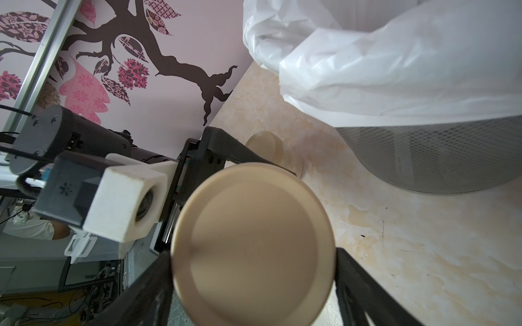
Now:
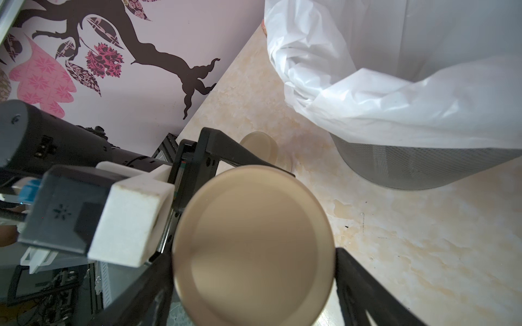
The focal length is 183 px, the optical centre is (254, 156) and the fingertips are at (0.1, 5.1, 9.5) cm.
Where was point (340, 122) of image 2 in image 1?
[312, 100]
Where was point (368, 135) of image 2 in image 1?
[347, 114]
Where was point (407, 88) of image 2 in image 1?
[363, 39]
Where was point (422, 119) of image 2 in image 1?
[382, 73]
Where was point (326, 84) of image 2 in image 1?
[286, 55]
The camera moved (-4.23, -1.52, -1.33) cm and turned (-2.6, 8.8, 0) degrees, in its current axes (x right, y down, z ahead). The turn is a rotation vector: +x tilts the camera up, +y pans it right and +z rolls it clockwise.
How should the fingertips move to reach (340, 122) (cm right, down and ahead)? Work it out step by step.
In image 1: (312, 100)
Lens distortion: small
Corrected for the turn = (312, 100) rotated by (2.6, -8.8, 0) degrees = (283, 93)
Shift in x = 283 − 340 = -57 px
Pixels from centre = 283 − 254 = 29 px
Depth = (focal length × move right − pixels from centre × move ahead) / shift = (183 × (-4.23) − 29 × (-1.33)) / (-57) = (-774.09 − (-38.57)) / (-57) = -735.52 / (-57) = 12.9 cm
Right of the camera = (x − centre x) × depth / focal length = (340 − 254) × 12.9 / 183 = 6.1 cm
Down from the camera = (y − centre y) × depth / focal length = (122 − 156) × 12.9 / 183 = -2.4 cm
From the fingertips = (right, down, depth) − fingertips = (6.1, -2.4, 12.9) − (0.1, 5.1, 9.5) = (6.0, -7.5, 3.4) cm
Between the fingers? no
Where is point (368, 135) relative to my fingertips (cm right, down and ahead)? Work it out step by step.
In image 1: (347, 114)
Lens distortion: small
Corrected for the turn = (347, 114) rotated by (2.6, -8.8, 0) degrees = (315, 108)
Shift in x = 315 − 368 = -53 px
Pixels from centre = 315 − 254 = 61 px
Depth = (focal length × move right − pixels from centre × move ahead) / shift = (183 × (-4.23) − 61 × (-1.33)) / (-53) = (-774.09 − (-81.13)) / (-53) = -692.96 / (-53) = 13.1 cm
Right of the camera = (x − centre x) × depth / focal length = (368 − 254) × 13.1 / 183 = 8.2 cm
Down from the camera = (y − centre y) × depth / focal length = (135 − 156) × 13.1 / 183 = -1.5 cm
From the fingertips = (right, down, depth) − fingertips = (8.2, -1.5, 13.1) − (0.1, 5.1, 9.5) = (8.1, -6.6, 3.6) cm
Between the fingers? no
